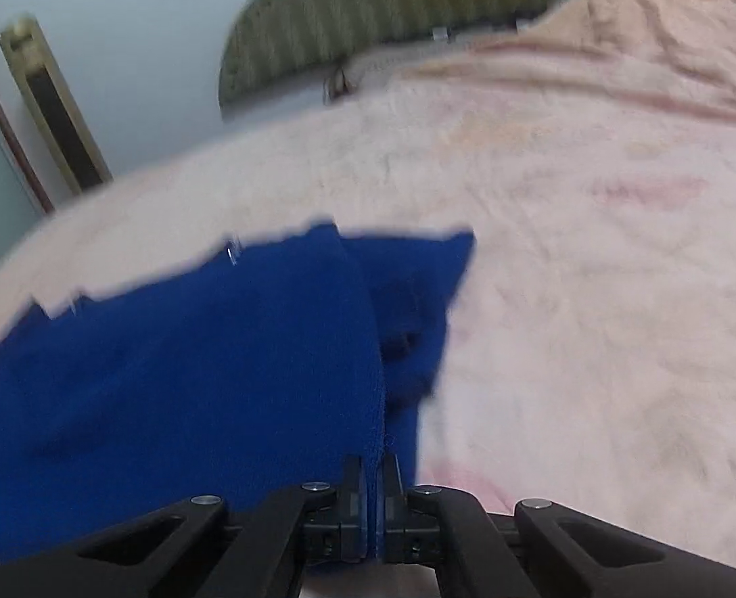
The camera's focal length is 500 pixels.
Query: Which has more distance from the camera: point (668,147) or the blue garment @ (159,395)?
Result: Point (668,147)
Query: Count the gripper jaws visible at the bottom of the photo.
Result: There are two gripper jaws.
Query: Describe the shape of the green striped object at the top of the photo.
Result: It has a curved, rounded outline on its left side and a long, flatter lower edge.
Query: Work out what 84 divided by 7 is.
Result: 84 divided by 7 is 12.
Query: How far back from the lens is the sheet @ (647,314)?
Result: 21.6 cm
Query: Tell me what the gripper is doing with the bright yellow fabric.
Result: The fabric at the gripper is blue, not yellow, and its edge is between the jaws.
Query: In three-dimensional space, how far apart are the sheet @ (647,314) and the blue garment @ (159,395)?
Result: 25.2 cm
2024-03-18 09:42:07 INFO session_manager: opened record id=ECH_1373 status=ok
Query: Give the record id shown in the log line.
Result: ECH_1373
